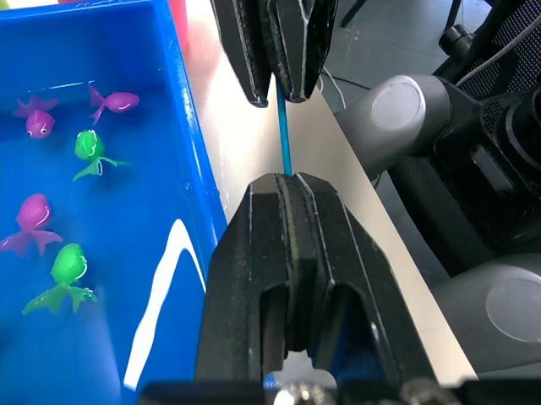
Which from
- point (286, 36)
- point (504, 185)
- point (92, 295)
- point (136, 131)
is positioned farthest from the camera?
point (504, 185)

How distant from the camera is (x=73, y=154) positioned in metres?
0.224

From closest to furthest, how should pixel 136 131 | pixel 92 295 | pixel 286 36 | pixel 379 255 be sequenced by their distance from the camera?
pixel 379 255
pixel 286 36
pixel 92 295
pixel 136 131

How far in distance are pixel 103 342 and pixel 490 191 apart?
39.9 centimetres

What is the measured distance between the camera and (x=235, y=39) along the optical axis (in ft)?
0.292

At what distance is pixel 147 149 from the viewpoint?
232 mm

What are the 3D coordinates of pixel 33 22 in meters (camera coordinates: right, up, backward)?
(-0.145, 0.110, -0.203)

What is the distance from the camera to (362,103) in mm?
413

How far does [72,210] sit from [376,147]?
0.332 meters

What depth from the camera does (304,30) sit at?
8.1 cm

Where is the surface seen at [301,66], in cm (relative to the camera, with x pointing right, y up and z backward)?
(0.8, 3.5, -8.6)

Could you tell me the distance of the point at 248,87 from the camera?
92 mm

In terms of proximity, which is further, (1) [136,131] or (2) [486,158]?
(2) [486,158]

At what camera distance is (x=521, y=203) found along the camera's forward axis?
1.127ft

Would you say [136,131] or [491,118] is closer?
[136,131]

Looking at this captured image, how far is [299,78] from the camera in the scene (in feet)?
0.289

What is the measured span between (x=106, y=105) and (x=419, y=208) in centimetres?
41.5

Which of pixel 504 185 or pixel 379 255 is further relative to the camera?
pixel 504 185

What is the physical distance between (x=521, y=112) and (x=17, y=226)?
0.438 metres

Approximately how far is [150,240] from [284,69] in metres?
0.148

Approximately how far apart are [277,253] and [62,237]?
18.7cm

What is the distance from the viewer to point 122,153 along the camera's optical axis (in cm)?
22.8

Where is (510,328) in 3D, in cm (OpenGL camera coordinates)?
(22.4, -11.9, -30.4)
